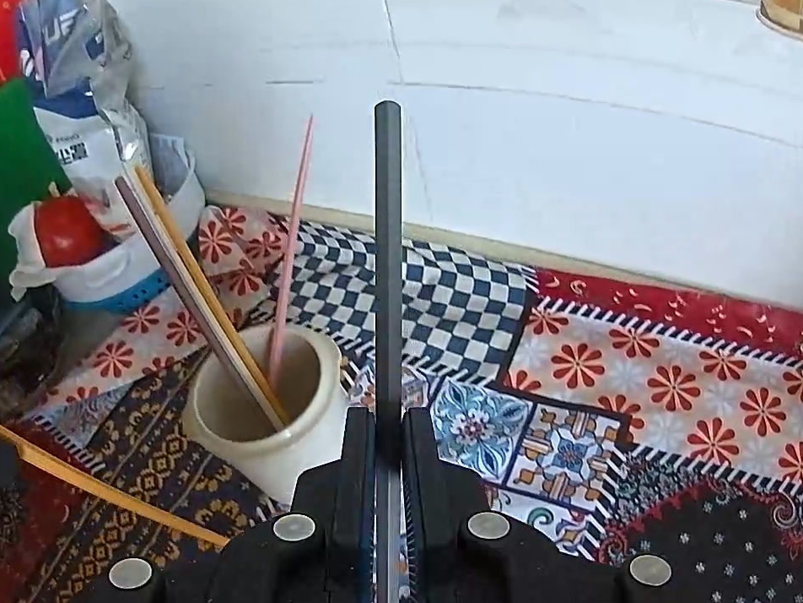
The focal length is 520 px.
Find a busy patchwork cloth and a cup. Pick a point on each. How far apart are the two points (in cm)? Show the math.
Busy patchwork cloth: at (724, 437), depth ≈ 28.8 cm
Cup: at (223, 418), depth ≈ 30.3 cm
Offset across the image ≈ 33.0 cm
Depth offset = 30.3 − 28.8 = 1.5 cm
Distance = √(offset across the image² + depth offset²) = √(33.0² + 1.5²) = 33.0 cm
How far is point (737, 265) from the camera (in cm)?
29.3
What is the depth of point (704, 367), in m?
0.33
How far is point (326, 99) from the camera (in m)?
0.38
